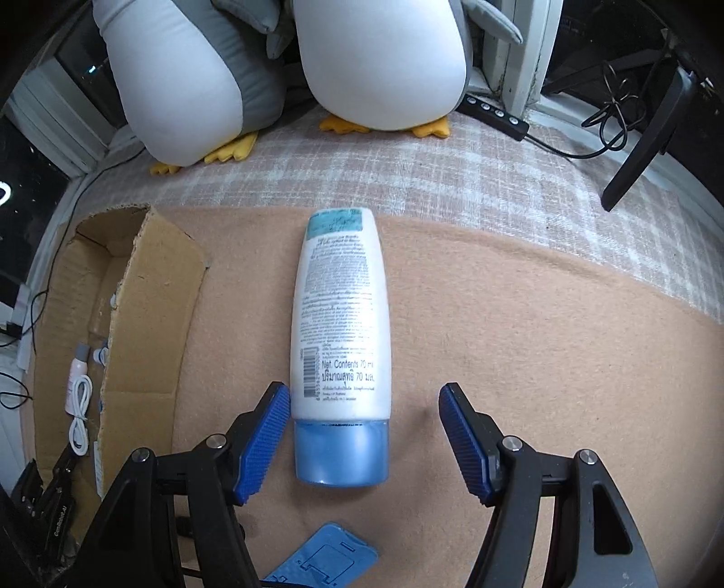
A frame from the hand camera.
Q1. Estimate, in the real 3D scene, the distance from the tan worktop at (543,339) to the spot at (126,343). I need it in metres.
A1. 0.222 meters

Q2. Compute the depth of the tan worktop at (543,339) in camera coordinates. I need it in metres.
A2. 0.131 meters

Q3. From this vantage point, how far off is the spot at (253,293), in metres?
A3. 0.162 meters

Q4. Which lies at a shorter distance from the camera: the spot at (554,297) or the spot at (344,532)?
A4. The spot at (344,532)

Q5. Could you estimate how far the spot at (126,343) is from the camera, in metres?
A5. 0.103 meters

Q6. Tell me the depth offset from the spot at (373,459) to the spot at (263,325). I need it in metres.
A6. 0.047 meters

